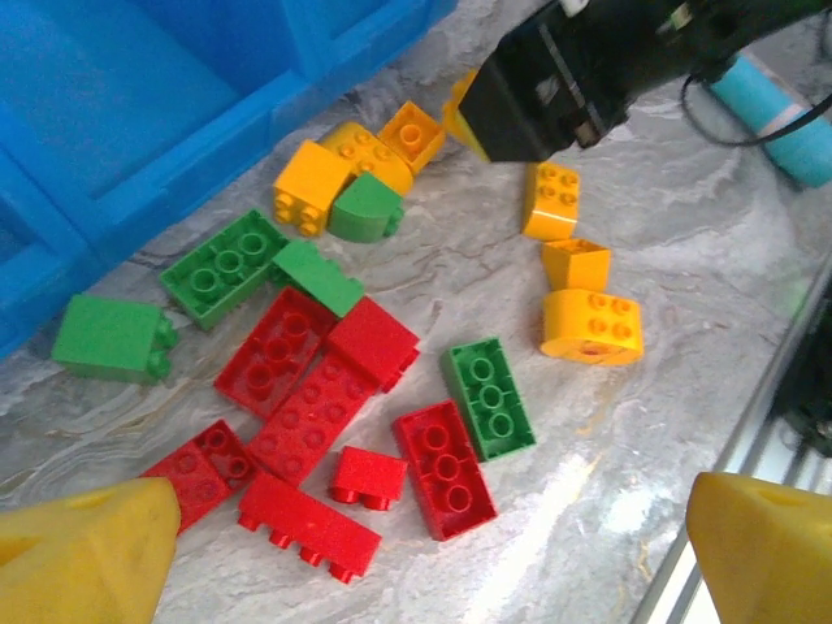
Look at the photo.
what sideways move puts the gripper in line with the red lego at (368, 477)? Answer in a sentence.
Measured left/right from the fingertips, the red lego at (368, 477) sits 2.8 cm left.

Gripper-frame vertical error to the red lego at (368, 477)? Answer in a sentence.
The up/down move of the end effector in its own frame that lines it up with the red lego at (368, 477) is 10.1 cm down.

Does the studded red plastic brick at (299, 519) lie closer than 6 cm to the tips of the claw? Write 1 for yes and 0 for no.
0

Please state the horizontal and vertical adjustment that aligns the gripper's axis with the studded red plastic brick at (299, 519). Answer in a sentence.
The in-plane displacement from the gripper axis to the studded red plastic brick at (299, 519) amounts to 5.7 cm left and 10.8 cm down.

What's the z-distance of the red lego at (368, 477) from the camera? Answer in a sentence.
The red lego at (368, 477) is at a depth of 23.9 cm.

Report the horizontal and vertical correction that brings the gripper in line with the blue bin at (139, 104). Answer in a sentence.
Depth aside, aligning with the blue bin at (139, 104) needs a move of 17.6 cm left and 5.4 cm up.

